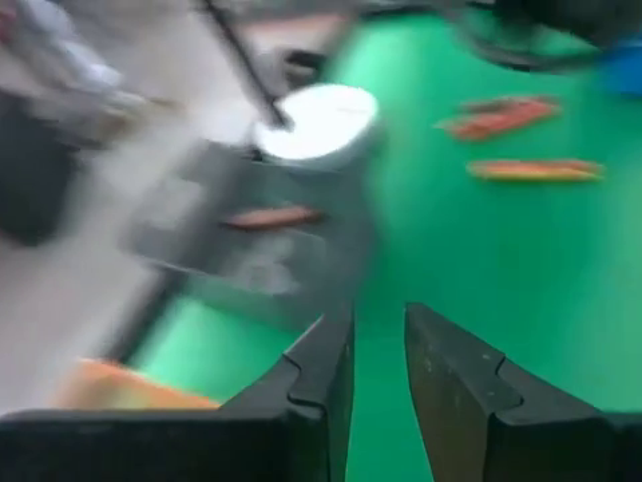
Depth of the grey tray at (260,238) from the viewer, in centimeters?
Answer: 43.7 centimeters
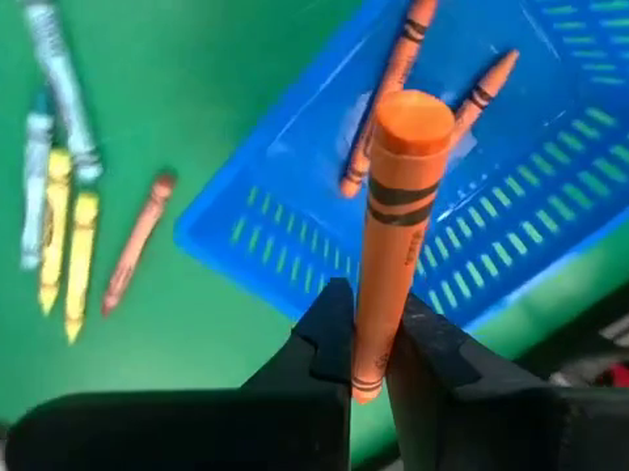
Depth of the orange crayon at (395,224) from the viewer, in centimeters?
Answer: 5.8 centimeters
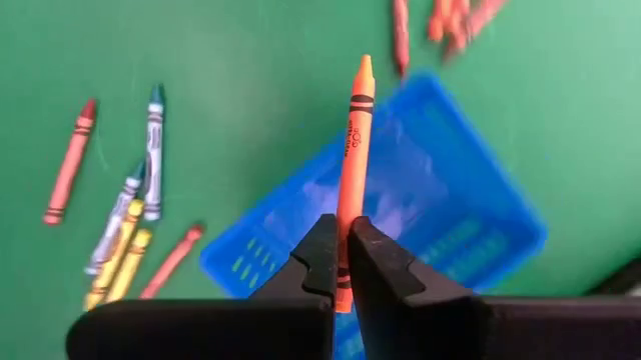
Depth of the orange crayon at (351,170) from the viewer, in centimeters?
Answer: 10.6 centimeters
